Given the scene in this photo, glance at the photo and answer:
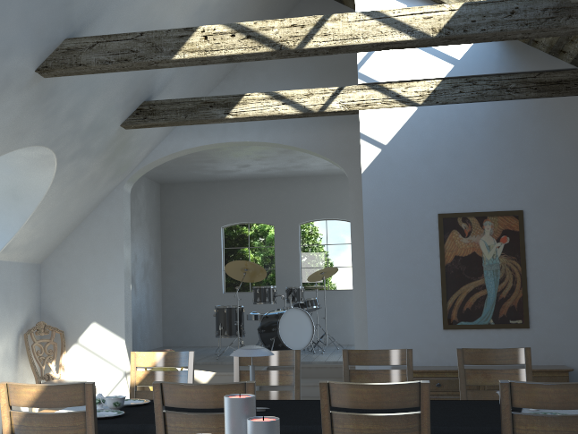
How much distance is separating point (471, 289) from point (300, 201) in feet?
22.9

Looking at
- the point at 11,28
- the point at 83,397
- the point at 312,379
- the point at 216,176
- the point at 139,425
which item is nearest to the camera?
the point at 83,397

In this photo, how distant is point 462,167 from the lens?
736 cm

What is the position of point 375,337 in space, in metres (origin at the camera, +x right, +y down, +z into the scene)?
(0.78, 1.10, 7.31)

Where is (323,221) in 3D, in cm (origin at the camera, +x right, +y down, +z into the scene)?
(60, 8, 1403)

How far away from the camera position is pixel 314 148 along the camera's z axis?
8.83 m

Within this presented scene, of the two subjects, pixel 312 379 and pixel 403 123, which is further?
pixel 312 379

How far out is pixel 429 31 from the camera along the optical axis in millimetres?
5525

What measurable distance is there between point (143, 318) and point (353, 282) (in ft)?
17.8

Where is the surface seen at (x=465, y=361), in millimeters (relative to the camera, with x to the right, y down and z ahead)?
(1151, 949, 5281)

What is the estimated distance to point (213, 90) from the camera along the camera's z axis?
29.6 ft

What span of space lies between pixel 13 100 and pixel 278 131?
3564 millimetres

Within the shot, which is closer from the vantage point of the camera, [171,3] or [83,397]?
[83,397]

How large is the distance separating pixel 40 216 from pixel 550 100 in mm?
5038

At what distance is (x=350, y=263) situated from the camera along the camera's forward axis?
13913 millimetres

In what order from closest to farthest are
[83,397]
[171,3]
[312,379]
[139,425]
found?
[83,397]
[139,425]
[171,3]
[312,379]

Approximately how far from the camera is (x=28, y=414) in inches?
140

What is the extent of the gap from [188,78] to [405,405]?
5546 millimetres

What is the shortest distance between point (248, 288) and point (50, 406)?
34.6 feet

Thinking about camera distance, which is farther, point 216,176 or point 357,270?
point 216,176

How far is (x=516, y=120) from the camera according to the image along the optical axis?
7.34 meters

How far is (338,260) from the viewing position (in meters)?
13.9

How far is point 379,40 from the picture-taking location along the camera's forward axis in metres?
5.56
